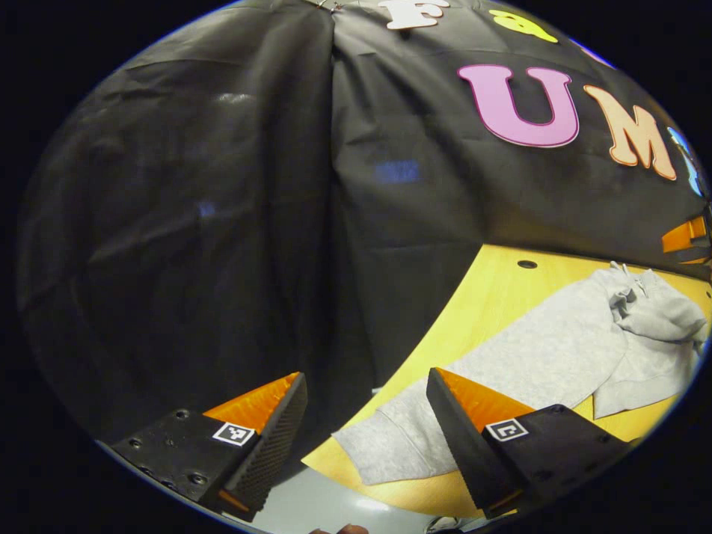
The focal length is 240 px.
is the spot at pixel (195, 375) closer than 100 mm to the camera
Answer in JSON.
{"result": false}
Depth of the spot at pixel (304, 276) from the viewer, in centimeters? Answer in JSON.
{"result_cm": 52.1}
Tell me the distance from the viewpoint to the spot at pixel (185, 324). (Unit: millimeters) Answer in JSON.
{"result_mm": 288}
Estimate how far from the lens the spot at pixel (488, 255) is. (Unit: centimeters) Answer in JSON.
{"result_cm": 57.8}
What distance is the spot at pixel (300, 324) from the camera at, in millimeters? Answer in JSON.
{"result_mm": 518}
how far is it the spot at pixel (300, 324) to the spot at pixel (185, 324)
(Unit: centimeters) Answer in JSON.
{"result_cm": 27.1}
